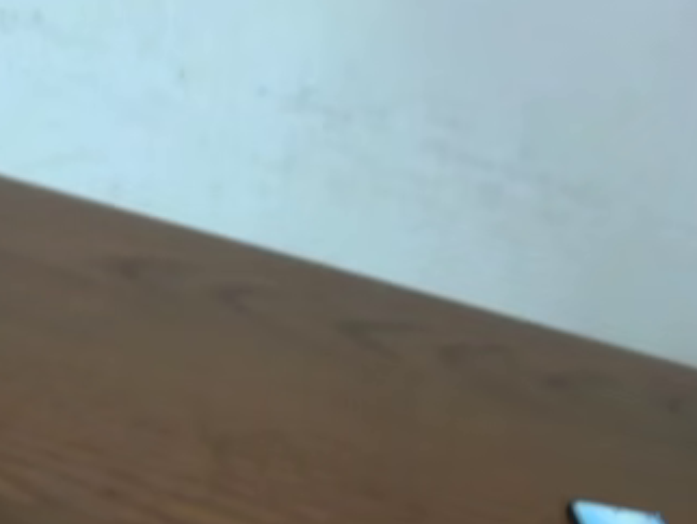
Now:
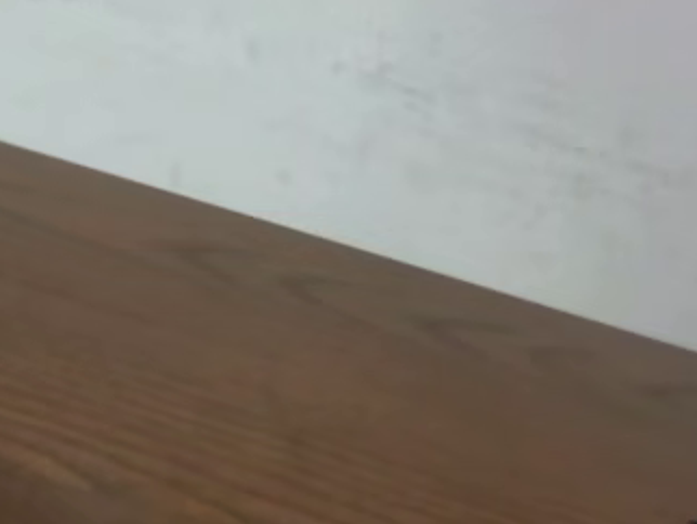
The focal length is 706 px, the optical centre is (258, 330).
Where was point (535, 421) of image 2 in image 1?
[439, 417]
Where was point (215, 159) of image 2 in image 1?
[151, 175]
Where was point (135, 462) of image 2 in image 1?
[76, 476]
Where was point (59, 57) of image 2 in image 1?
out of view
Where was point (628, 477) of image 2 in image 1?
[518, 465]
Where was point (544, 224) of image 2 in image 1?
[456, 230]
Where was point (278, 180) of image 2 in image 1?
[211, 194]
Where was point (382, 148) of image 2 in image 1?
[306, 164]
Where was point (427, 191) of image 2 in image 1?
[349, 202]
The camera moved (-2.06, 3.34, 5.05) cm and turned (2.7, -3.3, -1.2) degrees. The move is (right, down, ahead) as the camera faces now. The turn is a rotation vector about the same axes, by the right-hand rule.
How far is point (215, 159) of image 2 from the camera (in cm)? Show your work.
Match in image 1: (151, 175)
Lens distortion: small
Corrected for the turn = (151, 175) rotated by (-2.7, 3.3, 1.2) degrees = (196, 209)
Parallax in y = 209 − 159 = 50 px
Pixels from centre = 209 − 330 = -121 px
Depth = (focal length × move down − pixels from centre × move ahead) ÷ parallax = (706 × 3.34 − (-121) × 5.05) ÷ 50 = (2358.04 − (-611.05)) ÷ 50 = 2969.09 ÷ 50 = 59.4 cm
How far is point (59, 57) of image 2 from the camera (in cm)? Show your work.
Match in image 1: out of view, so can't triangulate
Depth by eye ≈ 55.5 cm
